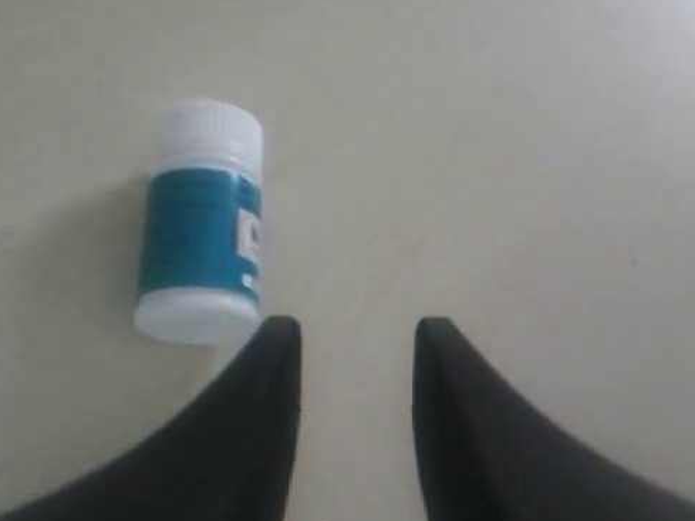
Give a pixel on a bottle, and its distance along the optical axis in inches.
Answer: (x=199, y=226), 8.2 inches
